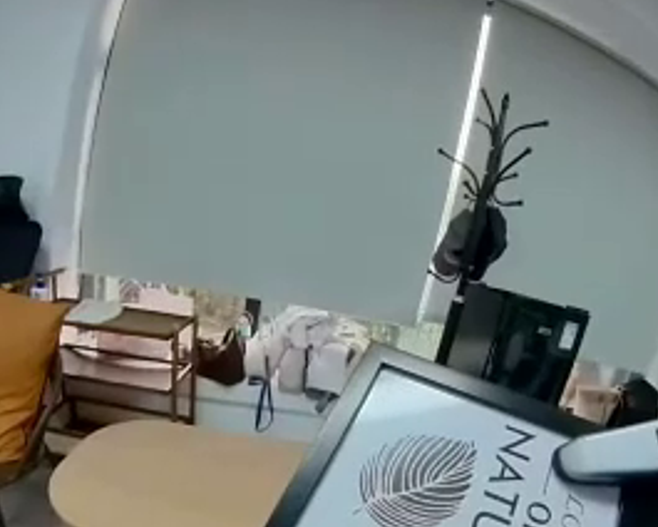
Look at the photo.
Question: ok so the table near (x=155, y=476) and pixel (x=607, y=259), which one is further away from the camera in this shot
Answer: Pixel (x=607, y=259)

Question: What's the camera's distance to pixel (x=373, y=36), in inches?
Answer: 70.3 in

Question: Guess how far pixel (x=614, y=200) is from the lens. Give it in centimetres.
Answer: 189.2 cm

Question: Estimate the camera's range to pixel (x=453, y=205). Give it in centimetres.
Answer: 185.5 cm

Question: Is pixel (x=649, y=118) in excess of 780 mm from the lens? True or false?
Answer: True

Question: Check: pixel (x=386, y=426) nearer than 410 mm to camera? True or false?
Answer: True

